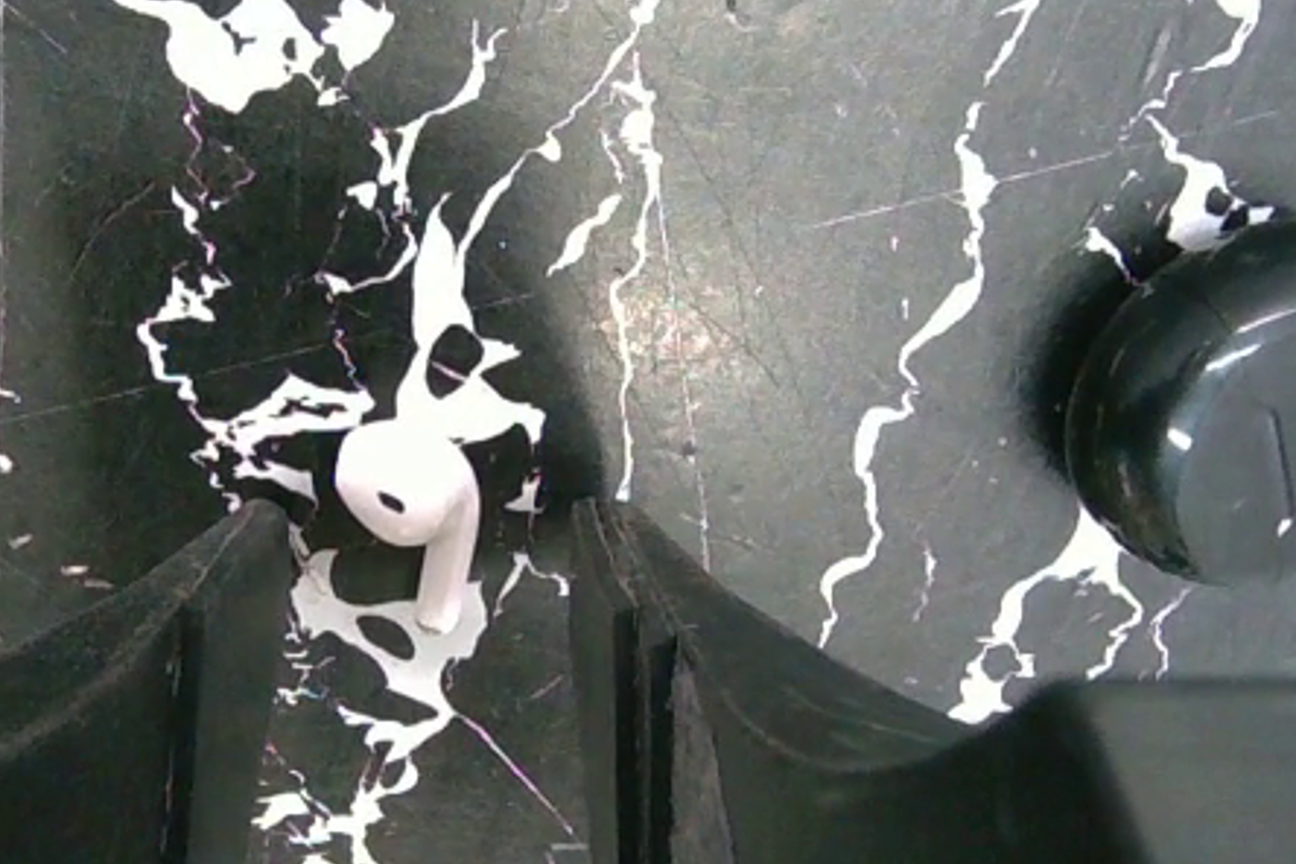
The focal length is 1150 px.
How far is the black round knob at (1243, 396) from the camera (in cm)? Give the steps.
Real span ≈ 4.5 cm
Endpoints: (1243, 232), (1243, 579)
Span in the image = 579 − 232 = 347 px
Depth = focal length × real span / span in the image = 1150 × 4.5 / 347 = 14.9 cm
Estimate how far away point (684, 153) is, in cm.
13.7
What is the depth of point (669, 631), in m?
0.095
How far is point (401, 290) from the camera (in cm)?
14.1
